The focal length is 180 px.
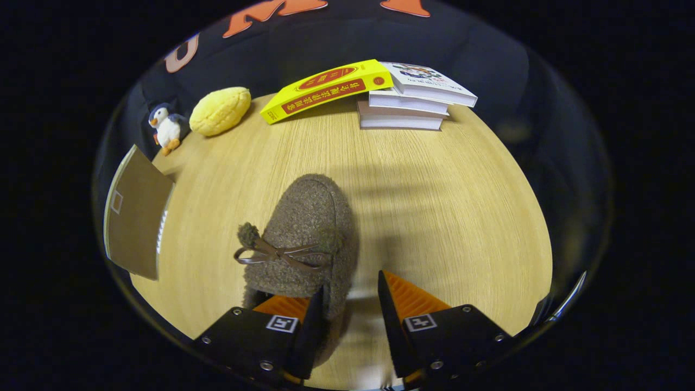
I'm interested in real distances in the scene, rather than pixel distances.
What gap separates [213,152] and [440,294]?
1.626 feet

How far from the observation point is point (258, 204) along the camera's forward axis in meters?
0.23

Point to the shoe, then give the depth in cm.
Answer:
(307, 239), 13.0 cm

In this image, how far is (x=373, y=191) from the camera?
0.744ft

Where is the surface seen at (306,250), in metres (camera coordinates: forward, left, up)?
(0.124, 0.034, -0.041)

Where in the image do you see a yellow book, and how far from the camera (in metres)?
(326, 89), 0.249 metres

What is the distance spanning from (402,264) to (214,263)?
0.25 m

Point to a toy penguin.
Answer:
(165,129)

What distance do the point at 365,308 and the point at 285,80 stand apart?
0.71 metres

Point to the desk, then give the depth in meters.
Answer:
(434, 217), 0.204 meters

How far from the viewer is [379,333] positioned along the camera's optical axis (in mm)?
137

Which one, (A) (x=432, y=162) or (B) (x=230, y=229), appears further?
(A) (x=432, y=162)

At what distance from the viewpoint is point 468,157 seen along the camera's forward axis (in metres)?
0.25

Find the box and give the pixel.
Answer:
(138,217)

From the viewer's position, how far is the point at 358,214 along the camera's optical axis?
0.21m

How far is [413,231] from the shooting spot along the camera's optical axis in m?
0.20

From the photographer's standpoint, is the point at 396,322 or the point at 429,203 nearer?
the point at 396,322

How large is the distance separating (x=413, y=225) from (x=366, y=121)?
20.5cm

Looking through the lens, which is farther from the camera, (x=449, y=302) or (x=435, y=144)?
(x=435, y=144)

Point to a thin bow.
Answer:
(277, 254)

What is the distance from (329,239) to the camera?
13.2cm

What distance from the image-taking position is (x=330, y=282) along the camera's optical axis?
11.7 cm

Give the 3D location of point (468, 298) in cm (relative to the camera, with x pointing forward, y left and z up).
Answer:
(14.6, -13.7, -12.9)
